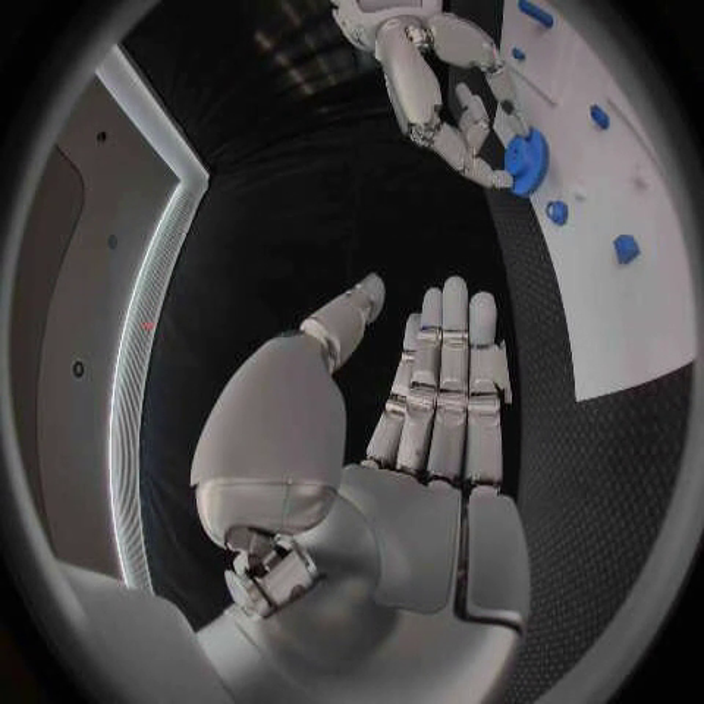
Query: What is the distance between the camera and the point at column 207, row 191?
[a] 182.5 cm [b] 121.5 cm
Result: [b]
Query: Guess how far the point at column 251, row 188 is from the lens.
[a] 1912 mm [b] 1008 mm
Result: [b]
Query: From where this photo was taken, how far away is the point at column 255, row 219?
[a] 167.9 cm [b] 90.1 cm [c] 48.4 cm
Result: [b]
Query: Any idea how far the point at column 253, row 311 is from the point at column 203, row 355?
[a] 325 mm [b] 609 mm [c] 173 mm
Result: [a]
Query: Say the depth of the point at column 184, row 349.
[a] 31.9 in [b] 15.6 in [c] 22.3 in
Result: [a]
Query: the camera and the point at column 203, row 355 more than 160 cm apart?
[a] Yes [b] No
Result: [b]
